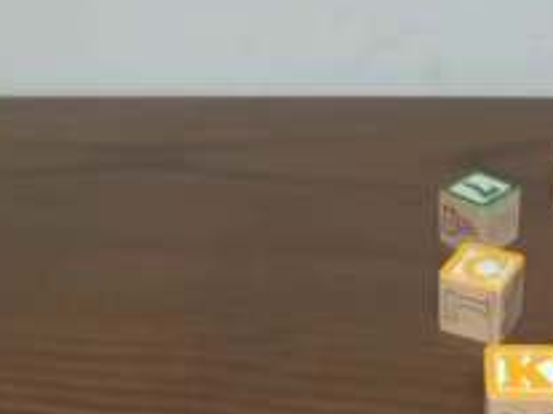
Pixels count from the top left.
From where the picture was taken, the surface at <436, 65> is about 60.7 centimetres away.
The surface at <268, 12> has a depth from the camera of 61.7 centimetres.
The nearer to the camera, of the surface at <281, 345> and the surface at <207, 260>, is the surface at <281, 345>.
The photo places the surface at <418, 132> at a depth of 56.6 centimetres.
Looking through the camera, the surface at <367, 137> is about 56.5 centimetres away.
The distance between the camera and the surface at <356, 156> comes out to 54.3 centimetres.
The surface at <367, 137> lies at a distance from the surface at <268, 12> of about 12.3 centimetres.
Taking depth into account, the surface at <207, 260> and the surface at <436, 65> are 24.6 centimetres apart.
